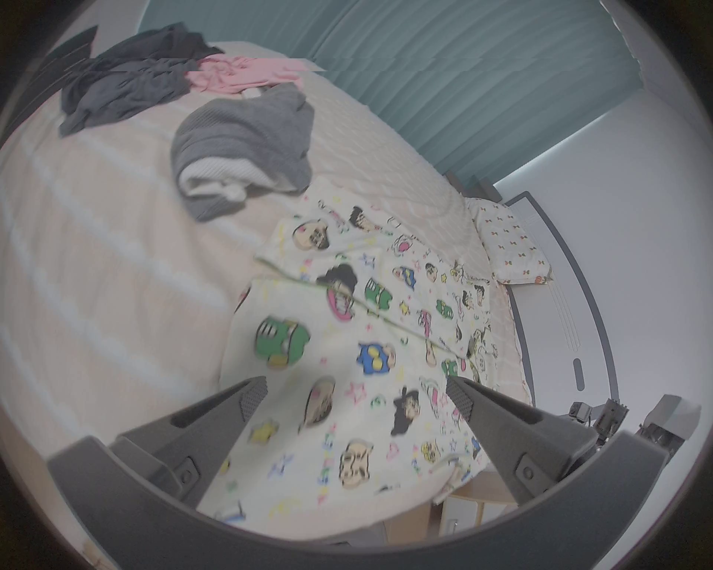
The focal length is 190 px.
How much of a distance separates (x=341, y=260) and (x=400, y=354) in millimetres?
142

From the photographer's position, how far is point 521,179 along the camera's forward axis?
3.681 ft

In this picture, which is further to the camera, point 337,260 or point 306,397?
point 337,260

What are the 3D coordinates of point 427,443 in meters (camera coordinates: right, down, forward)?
(0.101, 0.222, 0.212)

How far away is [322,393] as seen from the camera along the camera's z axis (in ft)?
0.54

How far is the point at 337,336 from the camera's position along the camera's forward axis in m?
0.19

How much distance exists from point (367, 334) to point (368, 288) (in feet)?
0.21

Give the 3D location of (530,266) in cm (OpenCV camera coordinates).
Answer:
(93.5, -9.7, 80.5)

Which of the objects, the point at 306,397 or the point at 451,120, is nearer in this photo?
the point at 306,397

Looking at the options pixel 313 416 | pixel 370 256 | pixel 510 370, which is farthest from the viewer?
pixel 510 370

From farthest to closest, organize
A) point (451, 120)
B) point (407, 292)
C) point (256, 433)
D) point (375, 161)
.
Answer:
point (451, 120), point (375, 161), point (407, 292), point (256, 433)

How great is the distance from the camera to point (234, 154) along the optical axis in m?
0.14

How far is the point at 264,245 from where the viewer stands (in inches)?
7.34

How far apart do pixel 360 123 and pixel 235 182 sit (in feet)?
2.22

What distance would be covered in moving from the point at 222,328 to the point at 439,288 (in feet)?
1.27

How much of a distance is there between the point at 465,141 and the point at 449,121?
0.21 metres

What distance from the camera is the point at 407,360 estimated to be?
0.794 feet

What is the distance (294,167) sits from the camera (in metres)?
0.20

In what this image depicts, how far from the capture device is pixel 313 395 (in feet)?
0.52

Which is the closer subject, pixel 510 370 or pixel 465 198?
pixel 510 370

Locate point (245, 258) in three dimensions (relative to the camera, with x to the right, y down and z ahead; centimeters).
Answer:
(-10.9, -2.6, 17.4)

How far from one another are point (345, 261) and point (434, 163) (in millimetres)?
1598

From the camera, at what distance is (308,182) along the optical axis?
24.2cm
